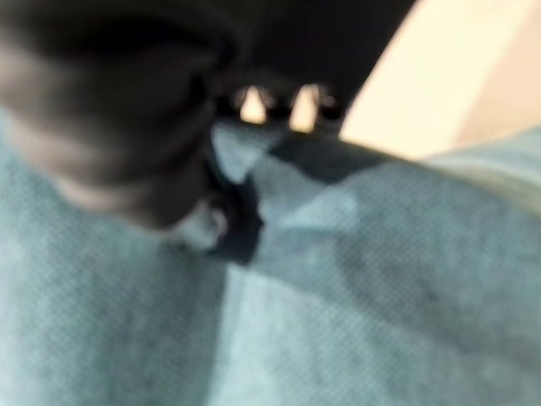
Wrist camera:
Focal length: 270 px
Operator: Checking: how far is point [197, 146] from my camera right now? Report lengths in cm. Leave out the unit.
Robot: 6.3
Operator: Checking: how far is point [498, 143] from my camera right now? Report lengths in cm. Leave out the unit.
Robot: 16.5
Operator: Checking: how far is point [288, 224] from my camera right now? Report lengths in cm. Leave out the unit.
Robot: 9.2
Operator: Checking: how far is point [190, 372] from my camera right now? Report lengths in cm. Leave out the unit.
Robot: 8.1
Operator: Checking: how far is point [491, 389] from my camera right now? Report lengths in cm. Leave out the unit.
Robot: 8.2
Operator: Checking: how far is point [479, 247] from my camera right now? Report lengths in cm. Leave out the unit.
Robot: 9.0
